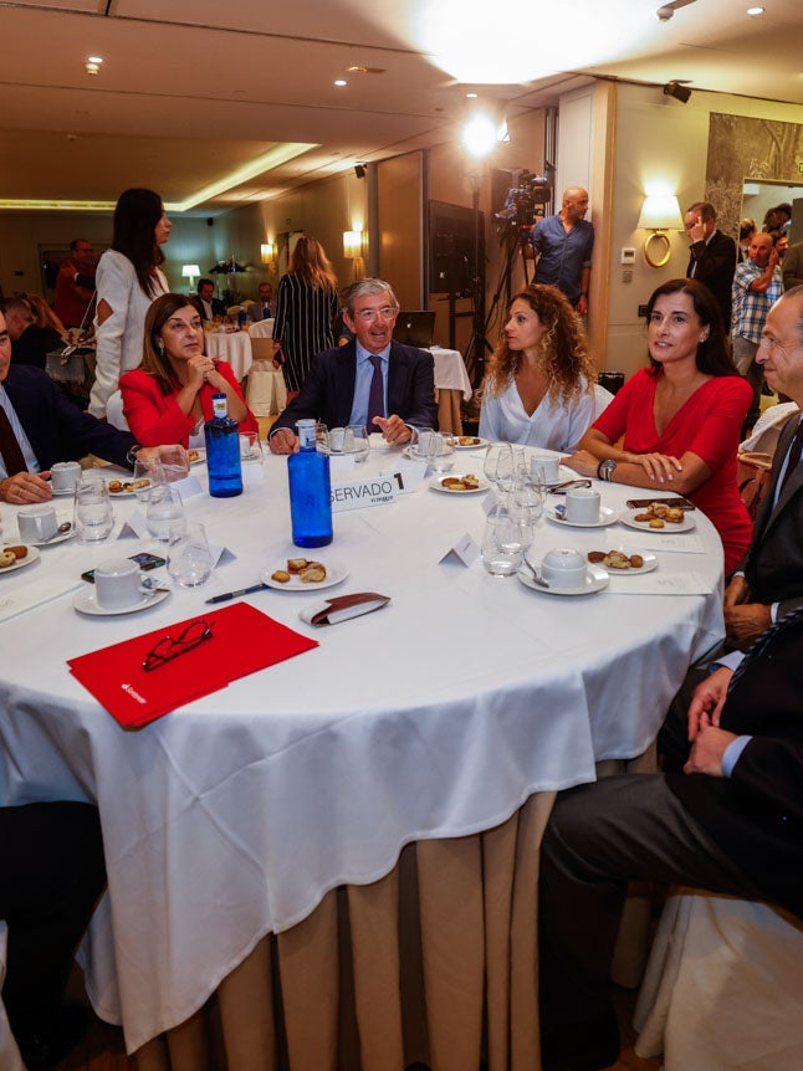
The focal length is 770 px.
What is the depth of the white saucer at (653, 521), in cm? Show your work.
Edge pixels: (620, 520), (693, 520)
True size: about 18.1 cm
Size in pixels = 693 - 620 = 73 px
Depth = focal length * true size / size in pixels = 770 * 18.1 / 73 = 190.9 cm
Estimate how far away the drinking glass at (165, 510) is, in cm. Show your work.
Edge pixels: (165, 484), (165, 543)
True size: about 13.1 cm
Size in pixels = 543 - 484 = 59 px
Depth = focal length * true size / size in pixels = 770 * 13.1 / 59 = 171.0 cm
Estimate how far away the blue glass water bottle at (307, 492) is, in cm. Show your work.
Edge pixels: (305, 419), (314, 548)
True size: about 29.5 cm
Size in pixels = sqrt((314 - 305)^2 + (548 - 419)^2) = 129 px
Depth = focal length * true size / size in pixels = 770 * 29.5 / 129 = 176.1 cm
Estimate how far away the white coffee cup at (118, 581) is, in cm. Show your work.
Edge pixels: (119, 558), (119, 611)
True size: about 10.0 cm
Size in pixels = 611 - 558 = 53 px
Depth = focal length * true size / size in pixels = 770 * 10.0 / 53 = 145.3 cm
